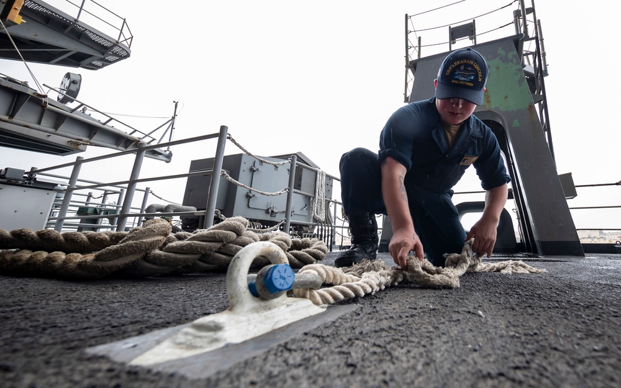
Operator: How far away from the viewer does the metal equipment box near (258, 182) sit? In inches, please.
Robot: 143.1 inches from the camera.
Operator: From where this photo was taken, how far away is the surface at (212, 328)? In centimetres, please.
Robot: Maybe 54.1 centimetres.
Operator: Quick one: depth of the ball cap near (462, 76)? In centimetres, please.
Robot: Maybe 114.2 centimetres.
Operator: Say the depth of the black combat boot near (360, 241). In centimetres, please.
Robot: It's about 148.6 centimetres away.
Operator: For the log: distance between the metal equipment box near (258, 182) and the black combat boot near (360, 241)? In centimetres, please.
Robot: Estimated: 233.1 centimetres.
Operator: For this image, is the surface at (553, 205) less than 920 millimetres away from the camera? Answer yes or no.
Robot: no
